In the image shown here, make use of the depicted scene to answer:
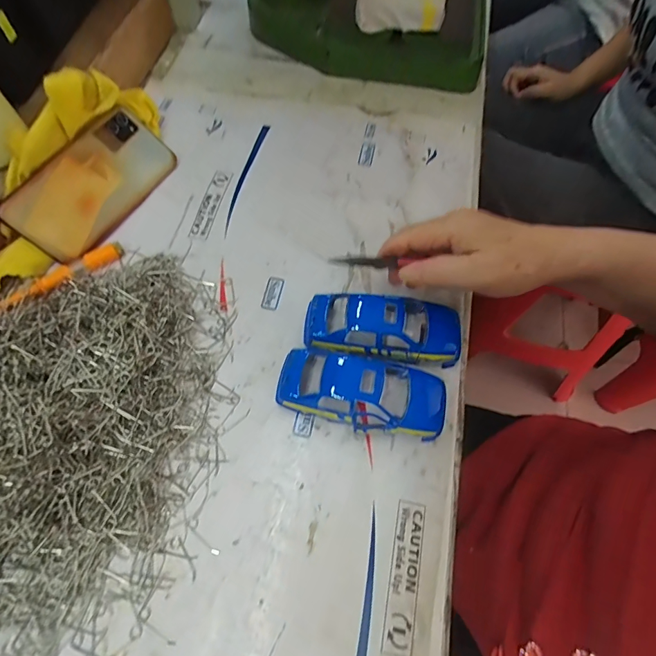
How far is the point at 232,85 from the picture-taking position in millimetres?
509

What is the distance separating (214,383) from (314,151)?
27.9 centimetres

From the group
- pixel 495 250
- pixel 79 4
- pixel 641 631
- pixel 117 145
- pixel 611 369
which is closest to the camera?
pixel 641 631

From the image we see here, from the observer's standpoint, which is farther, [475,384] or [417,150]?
[475,384]

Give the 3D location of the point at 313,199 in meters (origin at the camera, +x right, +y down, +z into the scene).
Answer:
(-0.015, -0.133, 0.418)

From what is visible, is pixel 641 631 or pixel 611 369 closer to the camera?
pixel 641 631

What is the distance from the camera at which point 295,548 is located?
0.283 meters

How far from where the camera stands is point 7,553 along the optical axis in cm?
27.3

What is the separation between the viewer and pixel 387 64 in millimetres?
496

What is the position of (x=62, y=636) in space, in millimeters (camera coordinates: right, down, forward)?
(-170, 197, 259)

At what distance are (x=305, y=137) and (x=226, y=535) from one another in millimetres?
410

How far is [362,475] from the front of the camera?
11.93 inches

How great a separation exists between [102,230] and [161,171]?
0.089 meters

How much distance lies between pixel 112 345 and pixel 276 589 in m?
0.214

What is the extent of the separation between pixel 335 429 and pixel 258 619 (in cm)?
13.4

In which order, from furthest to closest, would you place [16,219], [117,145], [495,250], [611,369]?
[611,369] > [117,145] > [16,219] > [495,250]

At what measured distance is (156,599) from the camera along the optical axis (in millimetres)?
269

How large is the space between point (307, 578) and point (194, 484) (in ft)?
0.344

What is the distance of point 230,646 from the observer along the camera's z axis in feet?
0.844

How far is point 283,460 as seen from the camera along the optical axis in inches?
12.19

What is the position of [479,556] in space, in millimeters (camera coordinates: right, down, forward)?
(123, 186, 329)

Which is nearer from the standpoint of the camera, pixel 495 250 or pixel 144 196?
pixel 495 250

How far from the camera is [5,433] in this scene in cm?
27.1
